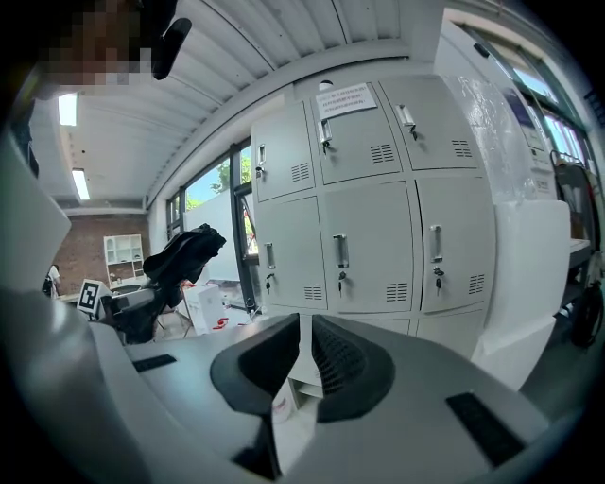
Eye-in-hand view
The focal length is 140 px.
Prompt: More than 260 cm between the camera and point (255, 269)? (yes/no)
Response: no

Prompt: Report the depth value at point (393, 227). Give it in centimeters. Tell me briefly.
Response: The range from the camera to point (393, 227) is 43.2 cm.

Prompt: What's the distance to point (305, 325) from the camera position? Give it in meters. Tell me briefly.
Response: Measured from the camera, point (305, 325) is 0.598 m away.

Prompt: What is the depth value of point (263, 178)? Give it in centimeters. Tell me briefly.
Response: Point (263, 178) is at a depth of 61.9 cm.

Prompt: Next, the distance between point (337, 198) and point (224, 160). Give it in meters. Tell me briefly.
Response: The Euclidean distance from point (337, 198) to point (224, 160) measures 2.312 m.

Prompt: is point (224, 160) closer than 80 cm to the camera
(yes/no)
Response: no

